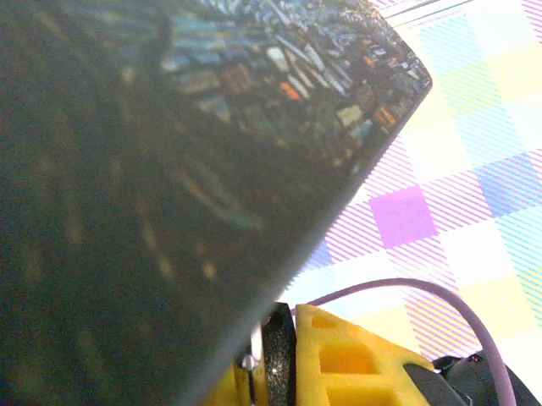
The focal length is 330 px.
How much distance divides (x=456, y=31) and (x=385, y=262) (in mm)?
436

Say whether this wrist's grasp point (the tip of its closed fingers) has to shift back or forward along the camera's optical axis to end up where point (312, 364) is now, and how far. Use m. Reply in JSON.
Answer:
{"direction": "back", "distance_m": 0.030}

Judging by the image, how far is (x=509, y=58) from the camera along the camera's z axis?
0.57 metres

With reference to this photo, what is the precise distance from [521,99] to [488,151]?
0.11 metres

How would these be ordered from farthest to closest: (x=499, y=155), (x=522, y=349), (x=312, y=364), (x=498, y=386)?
(x=499, y=155) > (x=522, y=349) > (x=498, y=386) > (x=312, y=364)

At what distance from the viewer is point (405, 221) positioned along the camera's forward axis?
0.56 metres

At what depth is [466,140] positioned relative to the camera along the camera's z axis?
56.4 centimetres

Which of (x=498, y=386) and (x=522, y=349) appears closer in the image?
(x=498, y=386)

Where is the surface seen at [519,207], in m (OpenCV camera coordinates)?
(0.412, 0.006, 0.535)

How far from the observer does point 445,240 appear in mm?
543

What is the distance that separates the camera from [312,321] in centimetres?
8.1

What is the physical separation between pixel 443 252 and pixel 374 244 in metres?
0.11

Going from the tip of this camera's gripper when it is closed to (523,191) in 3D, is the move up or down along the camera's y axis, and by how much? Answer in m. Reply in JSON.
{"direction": "up", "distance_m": 0.056}

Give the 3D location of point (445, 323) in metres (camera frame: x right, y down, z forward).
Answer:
(0.285, 0.189, 0.522)

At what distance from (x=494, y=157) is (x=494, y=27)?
9.40 inches

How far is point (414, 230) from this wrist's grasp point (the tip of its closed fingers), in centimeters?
52.2

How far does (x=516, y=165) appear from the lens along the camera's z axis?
0.55 m

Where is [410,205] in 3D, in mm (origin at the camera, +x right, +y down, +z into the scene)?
(244, 3, 560)

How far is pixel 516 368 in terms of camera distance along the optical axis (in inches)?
19.75

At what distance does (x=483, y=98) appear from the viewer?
1.870 ft

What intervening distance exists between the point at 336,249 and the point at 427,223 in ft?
0.51

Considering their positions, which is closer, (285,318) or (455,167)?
(285,318)

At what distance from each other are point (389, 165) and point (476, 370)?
16.05 inches

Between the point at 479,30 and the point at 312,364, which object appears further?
the point at 479,30

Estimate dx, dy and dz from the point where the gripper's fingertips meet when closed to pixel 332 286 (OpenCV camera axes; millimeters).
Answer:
(110, 103, 464)

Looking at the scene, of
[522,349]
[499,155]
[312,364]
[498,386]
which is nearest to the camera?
[312,364]

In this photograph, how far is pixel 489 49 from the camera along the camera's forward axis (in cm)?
58.0
